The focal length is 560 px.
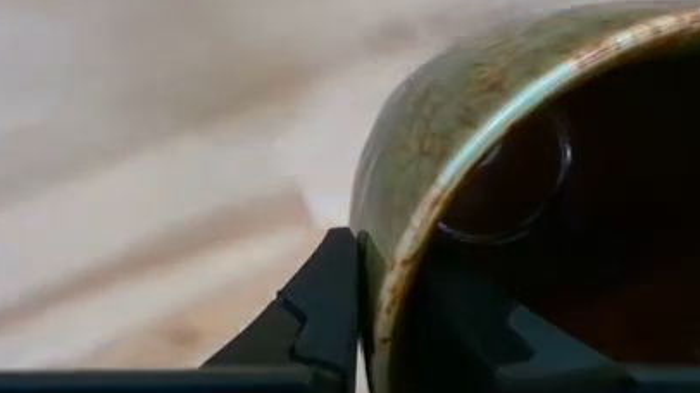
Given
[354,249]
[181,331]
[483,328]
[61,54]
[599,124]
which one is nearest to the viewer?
[483,328]

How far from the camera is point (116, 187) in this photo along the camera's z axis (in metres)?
0.303

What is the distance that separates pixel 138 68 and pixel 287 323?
0.256 meters

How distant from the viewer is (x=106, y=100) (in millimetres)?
287

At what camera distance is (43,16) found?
0.869 ft

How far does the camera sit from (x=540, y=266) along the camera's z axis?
0.175 m

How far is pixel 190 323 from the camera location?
1.127ft

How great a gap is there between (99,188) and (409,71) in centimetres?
19.3

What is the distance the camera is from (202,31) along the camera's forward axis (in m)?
0.293

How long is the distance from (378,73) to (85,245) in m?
0.196

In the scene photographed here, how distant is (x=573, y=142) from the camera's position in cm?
16.1

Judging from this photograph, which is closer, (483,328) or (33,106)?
(483,328)

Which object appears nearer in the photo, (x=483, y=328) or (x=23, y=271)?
(x=483, y=328)

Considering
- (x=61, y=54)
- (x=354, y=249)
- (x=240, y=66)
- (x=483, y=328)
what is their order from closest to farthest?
(x=483, y=328)
(x=354, y=249)
(x=61, y=54)
(x=240, y=66)

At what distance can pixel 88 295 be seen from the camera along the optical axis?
31.8cm

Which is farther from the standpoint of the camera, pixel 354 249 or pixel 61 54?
pixel 61 54

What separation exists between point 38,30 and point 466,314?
0.906ft

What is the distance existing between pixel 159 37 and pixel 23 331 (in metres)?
0.184

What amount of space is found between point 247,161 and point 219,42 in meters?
0.069

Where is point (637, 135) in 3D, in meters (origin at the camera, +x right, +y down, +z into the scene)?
(0.074, -0.016, 0.146)

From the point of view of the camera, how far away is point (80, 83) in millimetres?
281

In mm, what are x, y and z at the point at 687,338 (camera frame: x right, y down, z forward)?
(80, 33, 137)

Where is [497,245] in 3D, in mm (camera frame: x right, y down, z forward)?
(48, 16, 187)
